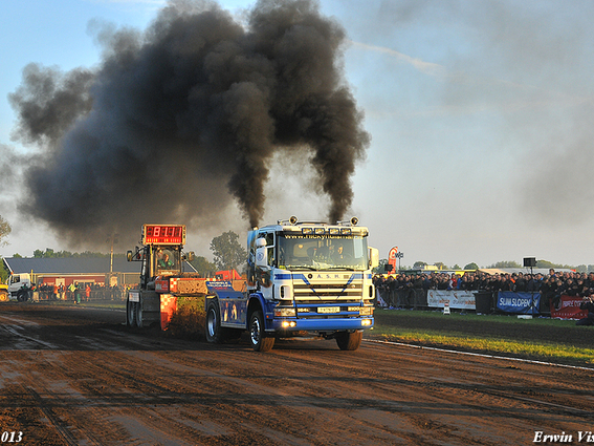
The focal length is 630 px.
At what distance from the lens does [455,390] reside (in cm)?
891

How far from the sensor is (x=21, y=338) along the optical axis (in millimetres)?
17966

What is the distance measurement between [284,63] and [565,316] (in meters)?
14.3

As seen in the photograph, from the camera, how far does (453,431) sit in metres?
6.55

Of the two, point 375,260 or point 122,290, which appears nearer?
point 375,260

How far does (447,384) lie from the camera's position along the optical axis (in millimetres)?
9447

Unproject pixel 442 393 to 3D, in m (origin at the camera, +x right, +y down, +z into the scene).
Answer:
(2.00, 2.33, 8.74)

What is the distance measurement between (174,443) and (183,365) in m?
5.71

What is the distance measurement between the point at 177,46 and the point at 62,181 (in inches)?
414

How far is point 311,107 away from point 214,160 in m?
4.85

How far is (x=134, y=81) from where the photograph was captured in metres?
30.3

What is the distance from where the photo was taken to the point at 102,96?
1280 inches

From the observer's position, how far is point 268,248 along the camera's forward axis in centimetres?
1350

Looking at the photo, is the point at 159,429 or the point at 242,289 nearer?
the point at 159,429

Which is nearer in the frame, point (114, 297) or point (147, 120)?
point (147, 120)

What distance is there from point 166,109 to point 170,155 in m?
2.66

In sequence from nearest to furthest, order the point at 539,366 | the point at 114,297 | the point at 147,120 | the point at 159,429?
the point at 159,429 < the point at 539,366 < the point at 147,120 < the point at 114,297

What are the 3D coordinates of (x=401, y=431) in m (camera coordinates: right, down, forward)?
(1.08, 2.15, 6.56)

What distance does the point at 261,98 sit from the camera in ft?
80.7

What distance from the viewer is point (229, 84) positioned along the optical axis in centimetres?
2603

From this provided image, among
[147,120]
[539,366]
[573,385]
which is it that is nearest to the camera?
[573,385]

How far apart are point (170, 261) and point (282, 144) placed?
689cm

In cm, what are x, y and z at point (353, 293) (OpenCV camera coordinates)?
(120, 150, 1355)
